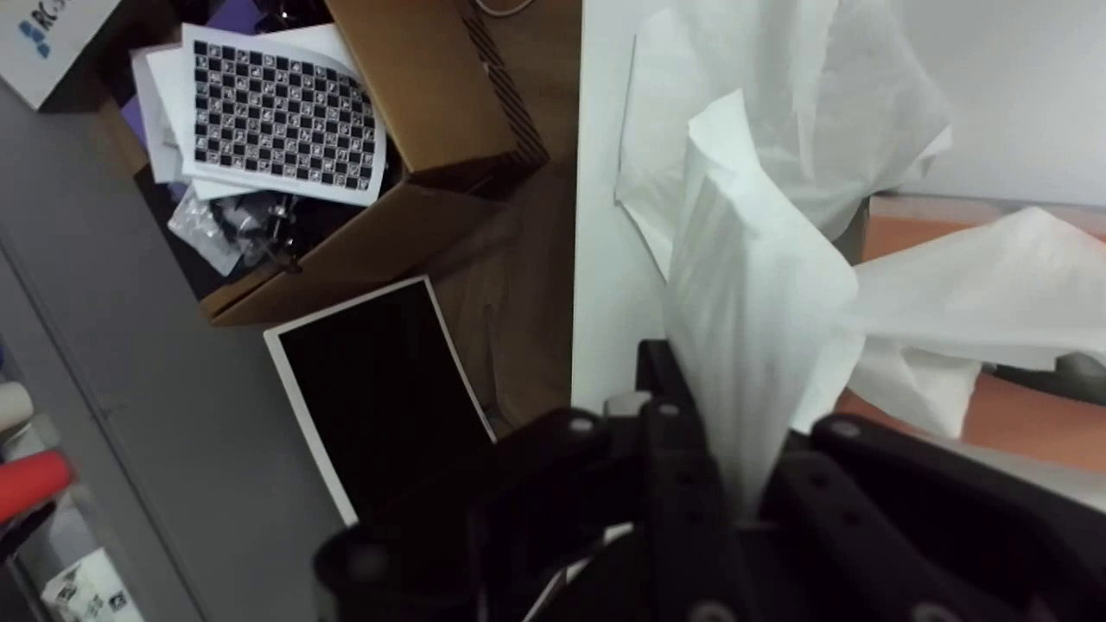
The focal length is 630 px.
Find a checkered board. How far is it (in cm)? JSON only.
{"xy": [289, 135], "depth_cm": 95.6}
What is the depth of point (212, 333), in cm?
116.4
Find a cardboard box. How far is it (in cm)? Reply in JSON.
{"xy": [439, 87], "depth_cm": 98.8}
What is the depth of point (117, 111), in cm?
110.8
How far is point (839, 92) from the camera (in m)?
0.43
